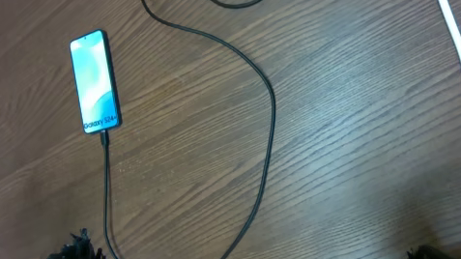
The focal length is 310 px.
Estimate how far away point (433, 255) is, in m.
0.086
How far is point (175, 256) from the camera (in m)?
0.471
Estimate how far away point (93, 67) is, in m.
0.501
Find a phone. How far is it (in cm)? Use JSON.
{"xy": [91, 55], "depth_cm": 50.1}
